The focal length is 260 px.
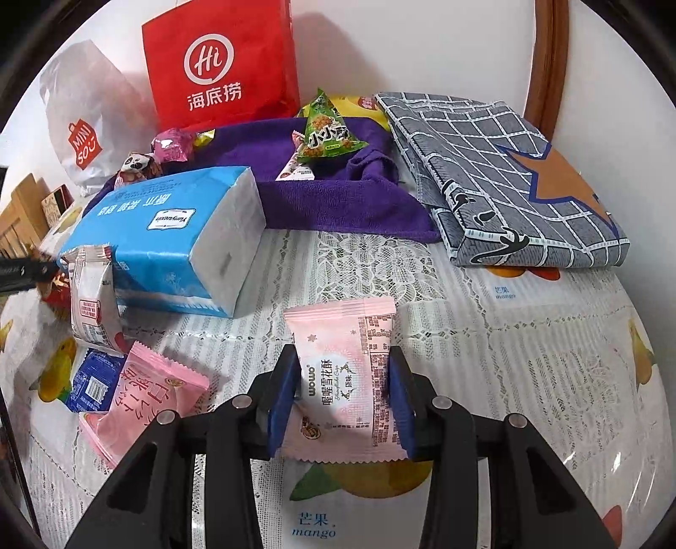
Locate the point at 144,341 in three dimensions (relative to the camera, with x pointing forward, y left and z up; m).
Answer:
(0.127, 0.126, -0.034)

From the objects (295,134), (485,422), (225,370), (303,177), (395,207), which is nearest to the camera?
(485,422)

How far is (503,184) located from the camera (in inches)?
7.97

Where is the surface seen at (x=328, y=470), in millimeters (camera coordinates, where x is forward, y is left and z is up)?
(89, 6, -76)

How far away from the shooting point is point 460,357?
12.4 centimetres

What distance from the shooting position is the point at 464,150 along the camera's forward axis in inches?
9.67

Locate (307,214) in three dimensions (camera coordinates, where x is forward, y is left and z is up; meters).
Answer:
(0.180, 0.025, 0.052)

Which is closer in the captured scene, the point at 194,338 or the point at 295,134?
the point at 194,338

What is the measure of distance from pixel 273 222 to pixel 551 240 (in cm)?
21.4

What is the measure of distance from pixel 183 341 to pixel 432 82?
52.8 centimetres

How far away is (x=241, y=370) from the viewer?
0.120 metres

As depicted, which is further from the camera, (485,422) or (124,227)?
(124,227)

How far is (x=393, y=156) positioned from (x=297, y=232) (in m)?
0.172

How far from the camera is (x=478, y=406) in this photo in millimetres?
106

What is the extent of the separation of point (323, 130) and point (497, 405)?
9.88 inches

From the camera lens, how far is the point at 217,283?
120 millimetres

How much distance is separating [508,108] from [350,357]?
43.0 centimetres

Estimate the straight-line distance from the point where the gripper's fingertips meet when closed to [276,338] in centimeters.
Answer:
3.7

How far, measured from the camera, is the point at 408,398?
77 mm

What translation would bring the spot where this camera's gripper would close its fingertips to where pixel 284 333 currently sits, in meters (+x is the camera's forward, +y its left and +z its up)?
(0.005, 0.032, 0.012)

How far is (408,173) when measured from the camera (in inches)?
9.99

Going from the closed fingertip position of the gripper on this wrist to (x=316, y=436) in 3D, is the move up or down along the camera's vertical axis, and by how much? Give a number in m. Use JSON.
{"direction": "down", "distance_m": 0.025}

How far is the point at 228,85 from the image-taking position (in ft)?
0.845

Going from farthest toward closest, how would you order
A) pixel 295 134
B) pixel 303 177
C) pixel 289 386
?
pixel 295 134 > pixel 303 177 > pixel 289 386

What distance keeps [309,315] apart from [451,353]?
0.076 meters

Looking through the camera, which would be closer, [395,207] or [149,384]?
[149,384]

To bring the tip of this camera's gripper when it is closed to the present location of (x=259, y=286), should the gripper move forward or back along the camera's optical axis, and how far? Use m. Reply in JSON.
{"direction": "forward", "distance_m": 0.027}
